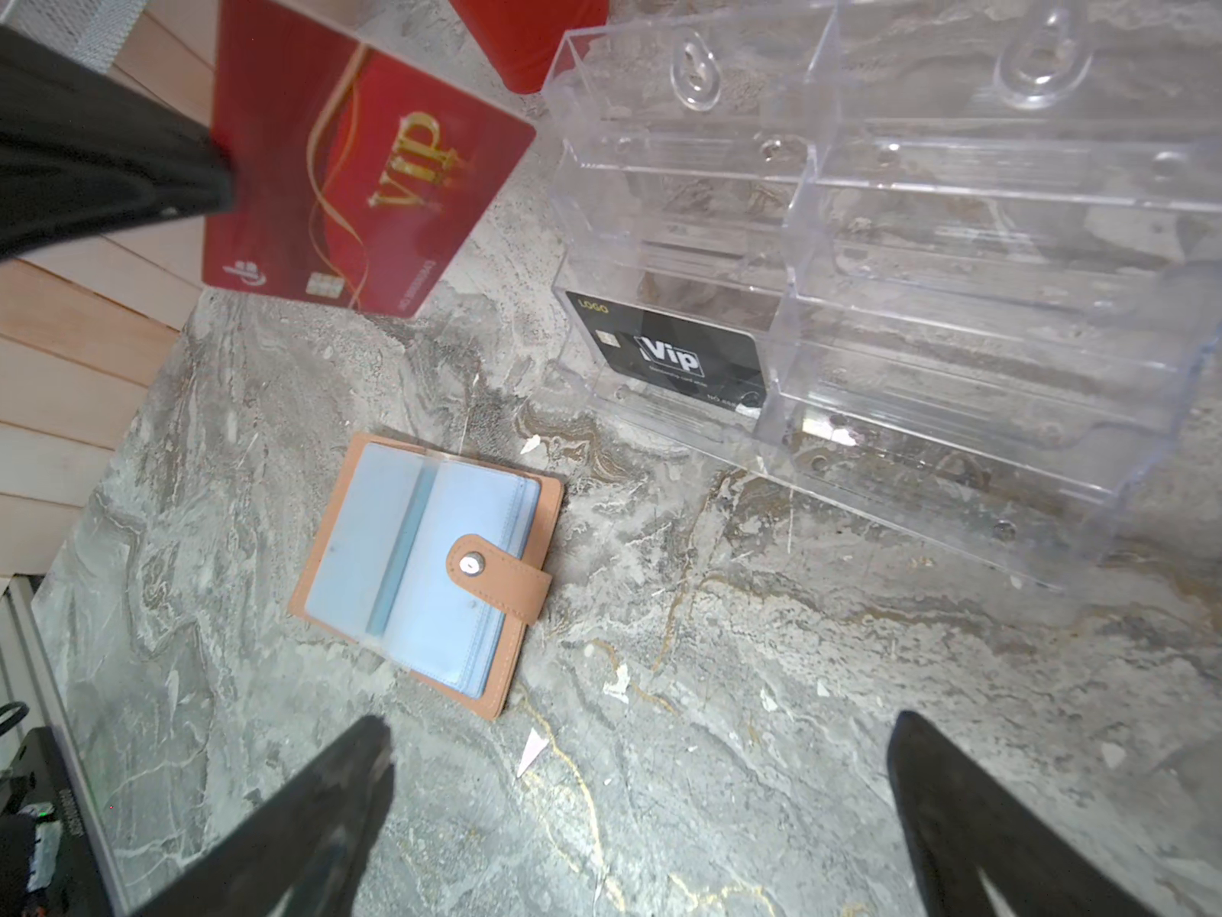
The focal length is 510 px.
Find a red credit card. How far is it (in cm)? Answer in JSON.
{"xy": [374, 160], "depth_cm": 11.2}
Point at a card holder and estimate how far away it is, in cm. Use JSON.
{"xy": [420, 507], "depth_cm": 27.5}
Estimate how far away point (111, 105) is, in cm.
9.1
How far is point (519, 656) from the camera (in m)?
0.236
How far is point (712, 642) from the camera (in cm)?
20.1
